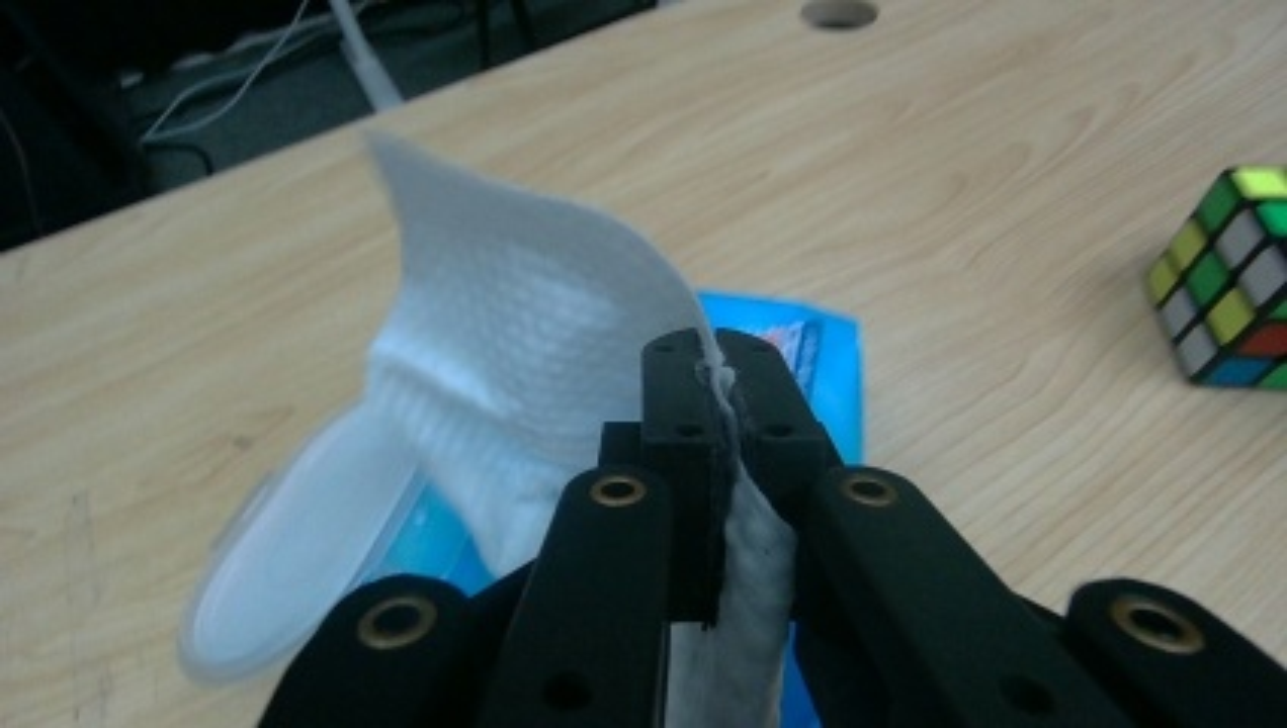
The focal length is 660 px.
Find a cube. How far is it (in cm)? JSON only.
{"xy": [1218, 277], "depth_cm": 22.9}
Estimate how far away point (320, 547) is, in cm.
15.9
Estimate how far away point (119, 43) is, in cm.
160.4
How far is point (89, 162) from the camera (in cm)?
118.1
